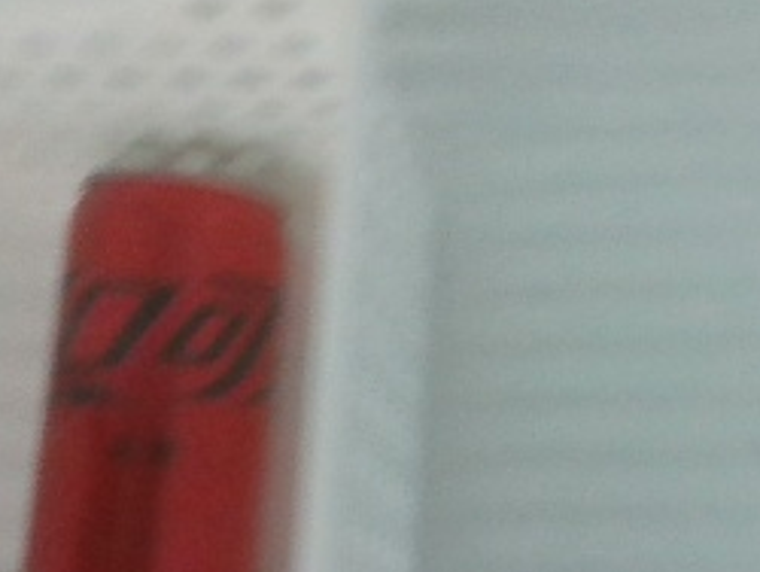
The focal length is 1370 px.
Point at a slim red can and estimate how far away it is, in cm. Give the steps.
Position in the image: (168, 479)
Edges: (42, 448), (265, 476)
Apparent size = sqrt((265 - 42)^2 + (476 - 448)^2) = 225 px
Physical size ≈ 5.2 cm
Depth = focal length * physical size / apparent size = 1370 * 5.2 / 225 = 31.7 cm
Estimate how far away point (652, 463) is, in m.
0.39
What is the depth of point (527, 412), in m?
0.40
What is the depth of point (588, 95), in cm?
41.8
